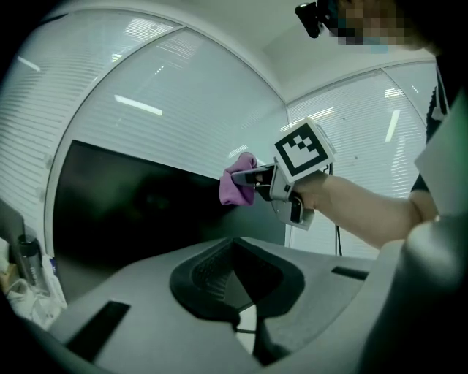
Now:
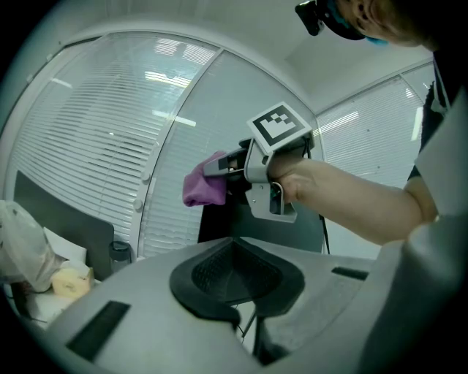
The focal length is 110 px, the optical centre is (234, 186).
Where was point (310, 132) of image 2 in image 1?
moved
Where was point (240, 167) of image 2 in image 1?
moved
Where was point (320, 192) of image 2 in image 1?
moved
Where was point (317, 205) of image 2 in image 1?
moved
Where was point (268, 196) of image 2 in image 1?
moved
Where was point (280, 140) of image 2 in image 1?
moved
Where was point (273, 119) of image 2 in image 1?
moved
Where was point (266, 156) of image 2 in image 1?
moved
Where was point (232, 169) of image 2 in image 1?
moved
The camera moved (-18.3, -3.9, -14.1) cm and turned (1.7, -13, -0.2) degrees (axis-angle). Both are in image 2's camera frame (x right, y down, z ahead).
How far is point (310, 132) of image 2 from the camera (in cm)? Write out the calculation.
Same point in image 1: it moved, so can't triangulate
Depth: about 10.8 cm
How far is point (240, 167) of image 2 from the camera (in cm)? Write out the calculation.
Same point in image 1: it moved, so can't triangulate
Depth: about 16.6 cm
